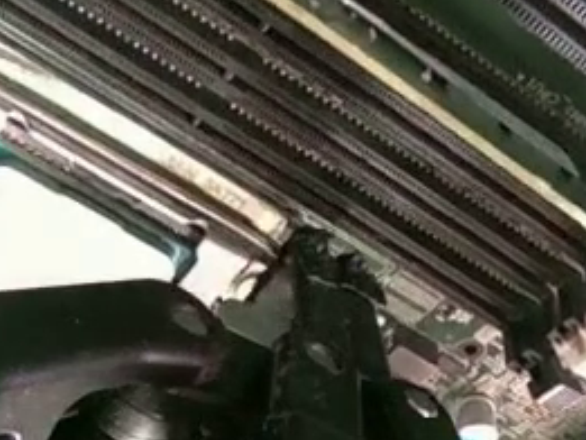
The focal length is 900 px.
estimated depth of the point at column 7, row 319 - 9.3 cm
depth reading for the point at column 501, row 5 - 13.9 cm
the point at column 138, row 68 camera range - 14.6 cm
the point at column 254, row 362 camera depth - 12.0 cm
